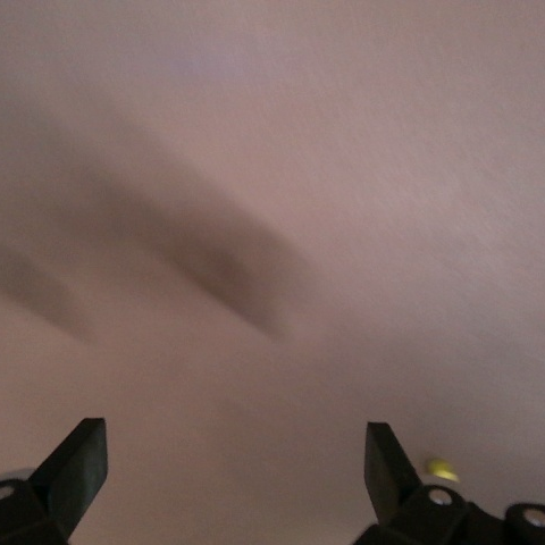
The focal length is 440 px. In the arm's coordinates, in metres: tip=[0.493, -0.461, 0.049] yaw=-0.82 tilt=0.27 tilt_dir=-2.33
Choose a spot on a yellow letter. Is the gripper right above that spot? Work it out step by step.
Yellow letter: at (442, 468)
Going straight down, the gripper lands at: (241, 362)
Offset right in the image ≈ 0.109 m
Offset up in the image ≈ -0.071 m
Image right, in the arm's axes = (cos(yaw), sin(yaw)) = (cos(-0.82), sin(-0.82)) = (0.682, -0.731)
Image up, in the arm's axes = (-sin(yaw), cos(yaw)) = (0.731, 0.682)
Move = offset right · image right + offset up · image up = 0.109 · (0.682, -0.731) + (-0.071) · (0.731, 0.682) = (0.022, -0.128) m
New position = tip + move = (0.493, -0.461) + (0.022, -0.128) = (0.515, -0.589) m
Length of the move = √(0.022² + (-0.128)²) = 0.130 m
Lined up (within 0.02 m)? 0.130 ≥ 0.02, so no
